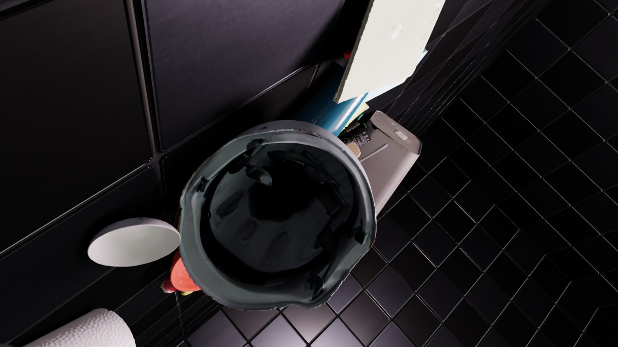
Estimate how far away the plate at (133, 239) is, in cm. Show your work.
Endpoints: (87, 253), (178, 230)
Physical span ≈ 11.2 cm
Apparent span = √((178 - 87)² + (253 - 230)²) = 94 px
Focal length ≈ 440 px
Depth = focal length · physical span / apparent span = 440 · 11.2 / 94 = 52.4 cm
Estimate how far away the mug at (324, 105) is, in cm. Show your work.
Endpoints: (342, 68), (295, 120)
Physical span ≈ 10.6 cm
Apparent span = √((342 - 295)² + (120 - 68)²) = 70 px
Depth = focal length · physical span / apparent span = 440 · 10.6 / 70 = 66.6 cm
